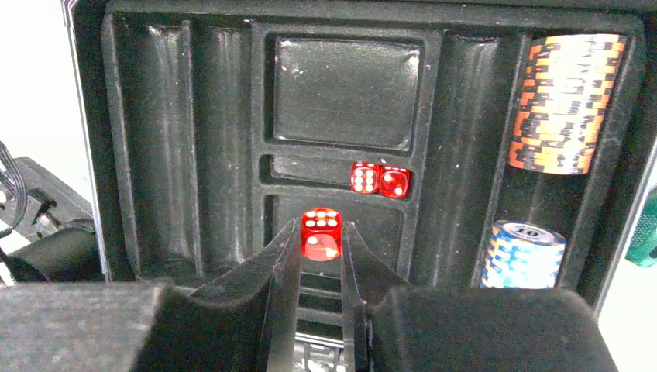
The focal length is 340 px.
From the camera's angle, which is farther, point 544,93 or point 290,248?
point 544,93

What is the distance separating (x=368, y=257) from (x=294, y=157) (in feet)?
0.485

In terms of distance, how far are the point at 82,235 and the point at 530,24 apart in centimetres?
33.8

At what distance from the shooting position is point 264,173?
23.0cm

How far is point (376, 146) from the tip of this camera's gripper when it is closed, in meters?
0.091

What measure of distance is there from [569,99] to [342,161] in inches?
5.07

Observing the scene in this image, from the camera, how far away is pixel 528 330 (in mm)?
31

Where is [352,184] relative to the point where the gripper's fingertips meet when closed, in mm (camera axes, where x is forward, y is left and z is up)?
(67, -18, 18)

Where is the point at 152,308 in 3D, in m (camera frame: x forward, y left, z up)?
(0.032, 0.017, -0.012)

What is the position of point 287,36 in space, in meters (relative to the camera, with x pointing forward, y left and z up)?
(0.206, 0.029, 0.091)

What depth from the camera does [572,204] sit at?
19.1 centimetres

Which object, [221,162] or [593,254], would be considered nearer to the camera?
[593,254]

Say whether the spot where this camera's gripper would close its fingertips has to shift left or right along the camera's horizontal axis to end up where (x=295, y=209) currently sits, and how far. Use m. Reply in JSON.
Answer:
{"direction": "left", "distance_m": 0.023}

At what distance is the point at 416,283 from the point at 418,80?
13.8cm

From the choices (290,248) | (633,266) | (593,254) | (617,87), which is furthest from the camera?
(633,266)

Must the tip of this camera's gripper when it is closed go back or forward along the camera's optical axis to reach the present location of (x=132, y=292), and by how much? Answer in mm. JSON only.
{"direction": "back", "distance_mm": 117}

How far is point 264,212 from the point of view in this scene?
0.761 ft

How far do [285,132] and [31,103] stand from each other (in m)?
0.221

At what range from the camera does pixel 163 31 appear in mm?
219

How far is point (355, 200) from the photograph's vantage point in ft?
0.740

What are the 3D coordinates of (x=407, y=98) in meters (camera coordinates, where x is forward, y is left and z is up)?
(0.210, -0.045, 0.054)

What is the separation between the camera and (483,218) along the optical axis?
205mm

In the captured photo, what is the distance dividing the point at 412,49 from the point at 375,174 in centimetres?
7.8

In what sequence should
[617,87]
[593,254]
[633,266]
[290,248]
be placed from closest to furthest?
[290,248] → [617,87] → [593,254] → [633,266]

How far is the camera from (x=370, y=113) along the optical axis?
217 millimetres

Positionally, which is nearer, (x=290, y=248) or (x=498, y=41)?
(x=290, y=248)

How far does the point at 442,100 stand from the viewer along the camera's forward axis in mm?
202
